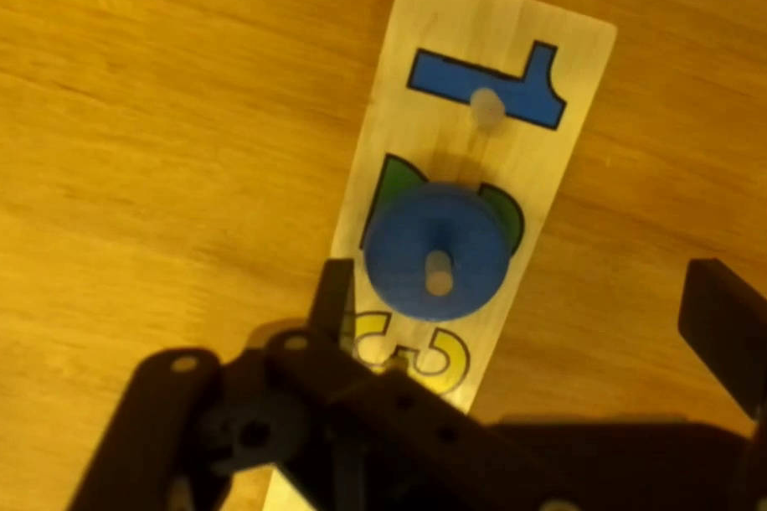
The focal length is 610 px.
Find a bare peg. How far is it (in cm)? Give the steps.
Pixel: (486, 109)
Edge pixels: (474, 92), (497, 125)
Size in the image = √((497 - 474)² + (125 - 92)²) = 40 px
Physical size ≈ 1.1 cm
Distance from the camera = focal length × physical size / size in the image = 610 × 1.1 / 40 = 16.8 cm
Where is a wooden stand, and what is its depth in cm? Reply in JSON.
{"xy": [461, 1], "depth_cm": 15.2}
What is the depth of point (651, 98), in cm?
16.3
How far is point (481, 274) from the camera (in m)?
0.16
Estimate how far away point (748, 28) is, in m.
0.16
